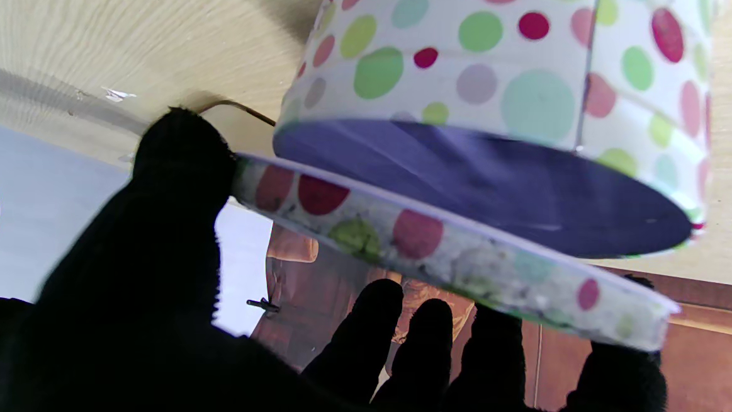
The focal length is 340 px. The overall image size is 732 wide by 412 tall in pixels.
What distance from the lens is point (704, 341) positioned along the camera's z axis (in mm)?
495

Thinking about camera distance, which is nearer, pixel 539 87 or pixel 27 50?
pixel 539 87

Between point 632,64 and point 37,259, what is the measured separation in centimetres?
112.5

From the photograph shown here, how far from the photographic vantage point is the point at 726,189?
0.651ft

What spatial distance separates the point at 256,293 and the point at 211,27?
3.138ft

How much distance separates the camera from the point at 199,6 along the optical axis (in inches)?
6.68

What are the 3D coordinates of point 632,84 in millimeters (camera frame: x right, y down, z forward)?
(53, -24, 67)

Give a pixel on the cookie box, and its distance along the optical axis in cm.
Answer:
(502,75), 6.6 cm

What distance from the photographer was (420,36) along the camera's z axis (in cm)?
7.3

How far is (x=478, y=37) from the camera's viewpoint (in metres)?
0.069

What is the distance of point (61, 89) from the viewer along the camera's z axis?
35.2 centimetres

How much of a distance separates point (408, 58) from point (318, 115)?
0.024 m

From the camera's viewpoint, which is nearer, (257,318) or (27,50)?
(27,50)

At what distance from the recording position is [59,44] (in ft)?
0.828

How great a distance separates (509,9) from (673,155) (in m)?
0.044

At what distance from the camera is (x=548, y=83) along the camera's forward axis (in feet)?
0.212

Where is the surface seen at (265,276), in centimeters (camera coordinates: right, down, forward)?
(-29.7, 21.0, 101.8)

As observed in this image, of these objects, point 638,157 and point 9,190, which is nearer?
point 638,157
